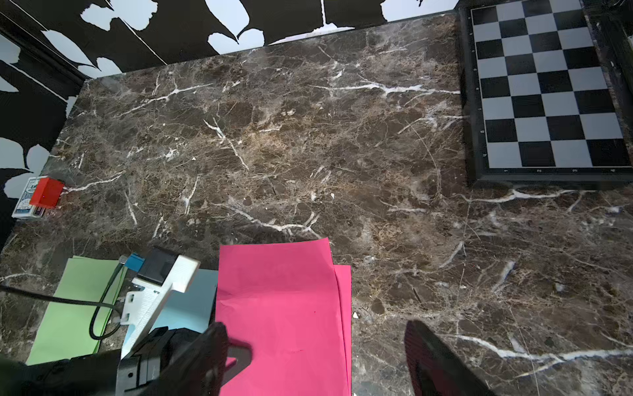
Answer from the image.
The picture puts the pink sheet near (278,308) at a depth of 238 mm.
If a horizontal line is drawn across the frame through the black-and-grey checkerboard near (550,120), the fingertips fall below it.
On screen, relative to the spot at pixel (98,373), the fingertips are higher.
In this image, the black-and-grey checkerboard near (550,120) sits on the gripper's right.
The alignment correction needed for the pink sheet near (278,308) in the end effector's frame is 39 mm to the left and 112 mm down.
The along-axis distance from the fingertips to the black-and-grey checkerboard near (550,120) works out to 223 mm.
